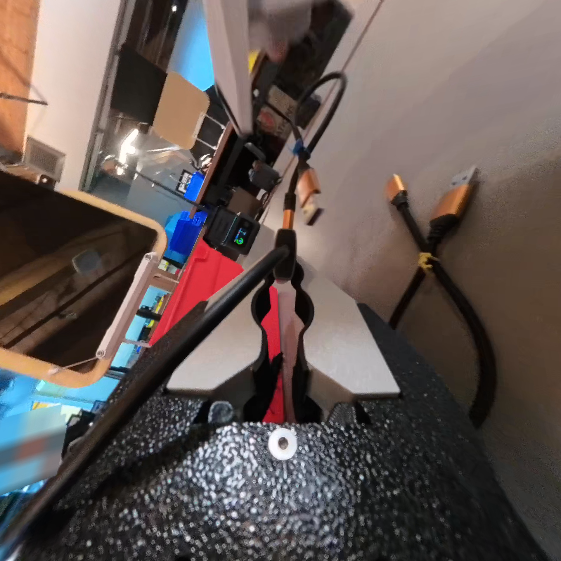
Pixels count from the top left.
the dangling orange USB-A plug at x=309, y=194 camera depth: 4.9 inches.
range to the orange USB-C plug at x=288, y=217: 5.3 inches.
measured distance the orange USB-C plug at x=288, y=217 to the dangling orange USB-A plug at x=309, y=194: 0.7 inches.
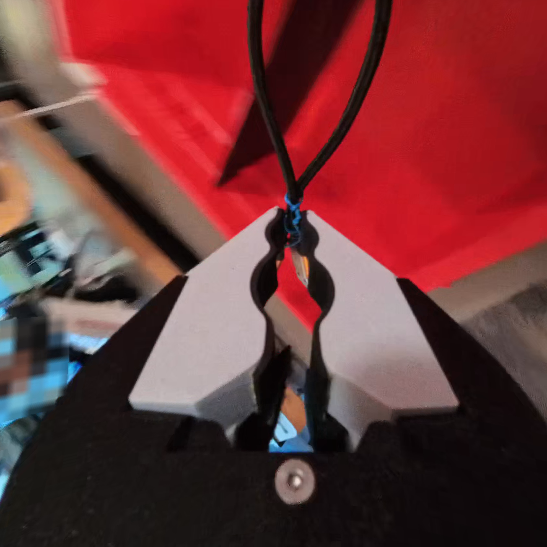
the red bin at x=499, y=62 camera depth: 6.2 inches.
range to point x=496, y=280: 9.1 inches.
measured distance the red bin at x=499, y=62 to point x=193, y=37: 9.1 inches.
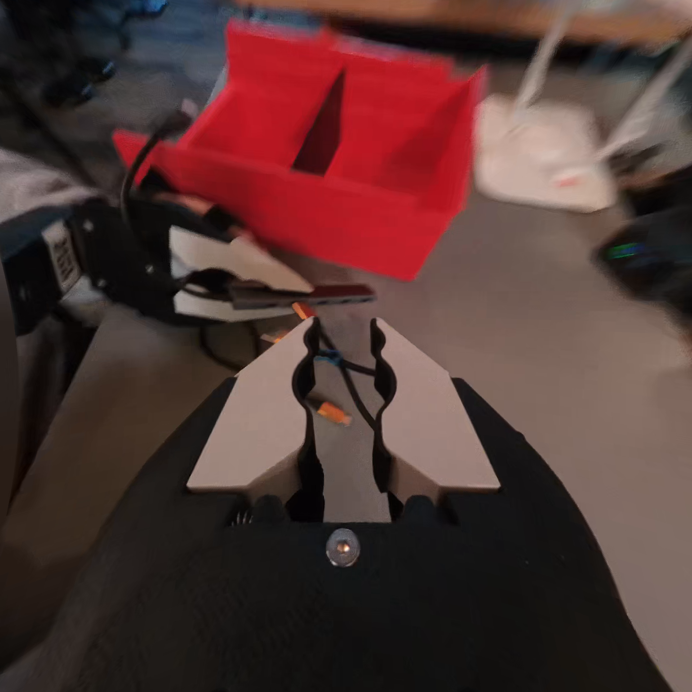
the green light at x=619, y=252 camera depth: 12.3 inches.
range to point x=622, y=198: 15.5 inches.
measured distance the hub at x=344, y=294 to the green light at x=619, y=252: 12.2 inches.
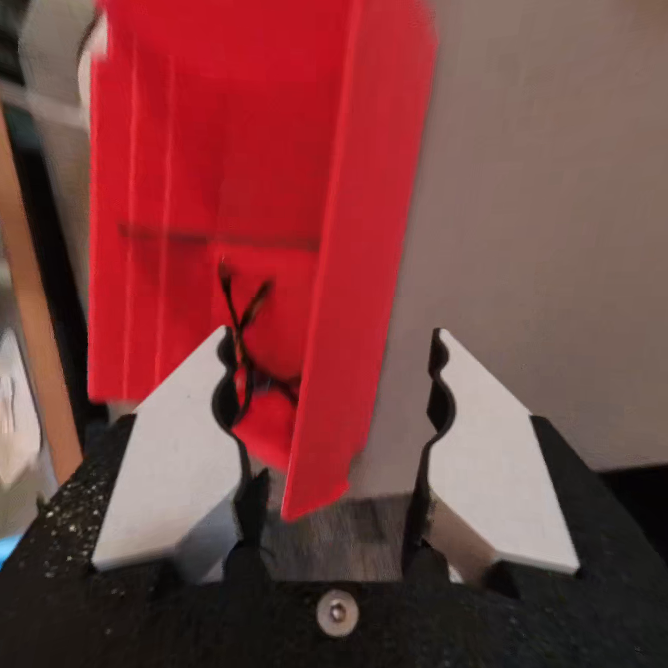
the grey table at x=577, y=214 camera depth: 7.4 inches.
range to the red plastic bin at x=230, y=168: 13.0 inches.
measured distance the grey table at x=577, y=214 to point x=412, y=658: 8.3 inches.
